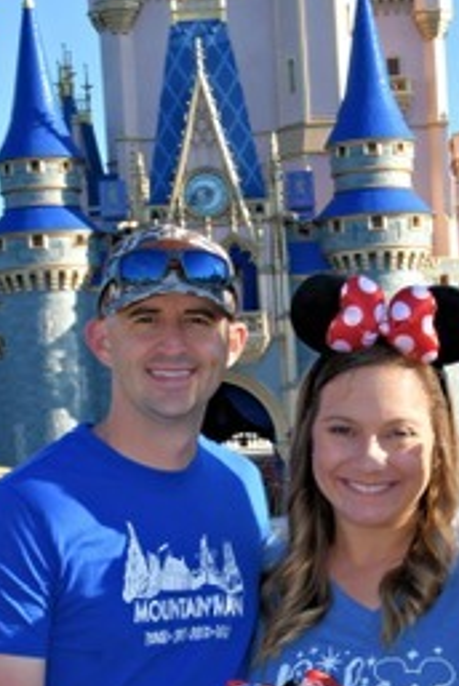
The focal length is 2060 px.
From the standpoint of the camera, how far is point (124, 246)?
2.93m

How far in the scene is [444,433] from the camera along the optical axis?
9.27 ft

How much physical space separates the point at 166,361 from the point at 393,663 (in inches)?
20.2

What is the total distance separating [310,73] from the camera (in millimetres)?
51221

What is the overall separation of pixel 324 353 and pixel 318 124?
48.5 m

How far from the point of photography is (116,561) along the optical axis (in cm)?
266

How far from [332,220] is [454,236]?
8714 mm

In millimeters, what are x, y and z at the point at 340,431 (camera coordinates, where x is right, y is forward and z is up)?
(148, 2754, -117)

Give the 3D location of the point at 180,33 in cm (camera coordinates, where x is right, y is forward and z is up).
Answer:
(-120, 5164, 759)

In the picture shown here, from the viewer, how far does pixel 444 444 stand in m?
2.82

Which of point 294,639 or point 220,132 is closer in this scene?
point 294,639

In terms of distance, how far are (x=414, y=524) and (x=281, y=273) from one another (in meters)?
45.3

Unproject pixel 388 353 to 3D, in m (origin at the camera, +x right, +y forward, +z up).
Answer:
(0.21, 2.77, -0.01)

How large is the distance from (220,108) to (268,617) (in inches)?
1923

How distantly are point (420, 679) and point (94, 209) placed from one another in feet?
166

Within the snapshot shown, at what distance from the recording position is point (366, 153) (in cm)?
4720

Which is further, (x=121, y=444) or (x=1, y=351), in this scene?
(x=1, y=351)

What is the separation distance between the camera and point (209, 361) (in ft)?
9.32

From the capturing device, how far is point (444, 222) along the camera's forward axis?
5356 centimetres

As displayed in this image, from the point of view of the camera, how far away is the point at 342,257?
4731 centimetres

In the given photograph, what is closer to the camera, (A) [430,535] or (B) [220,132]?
(A) [430,535]
